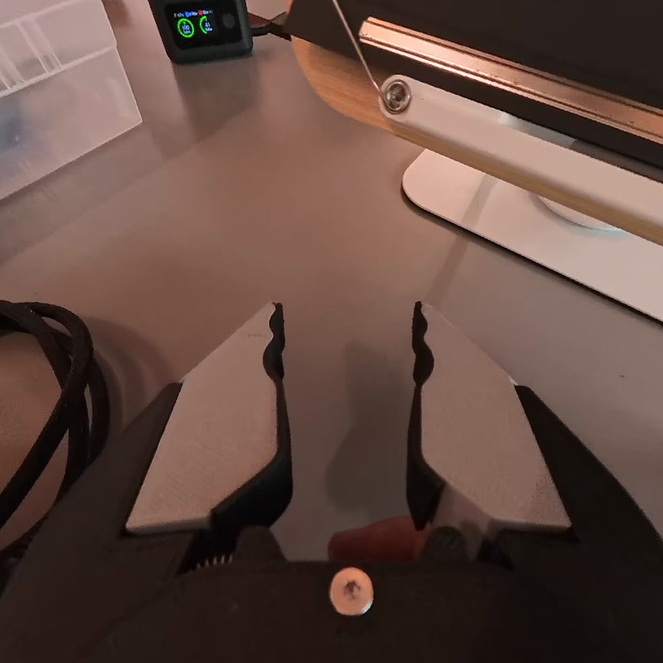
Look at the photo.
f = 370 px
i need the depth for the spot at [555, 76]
About 123 mm

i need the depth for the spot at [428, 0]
About 135 mm

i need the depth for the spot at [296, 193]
About 255 mm

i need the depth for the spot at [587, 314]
About 201 mm

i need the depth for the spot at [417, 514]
About 76 mm

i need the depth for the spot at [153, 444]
About 77 mm

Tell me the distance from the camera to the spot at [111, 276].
About 221 mm

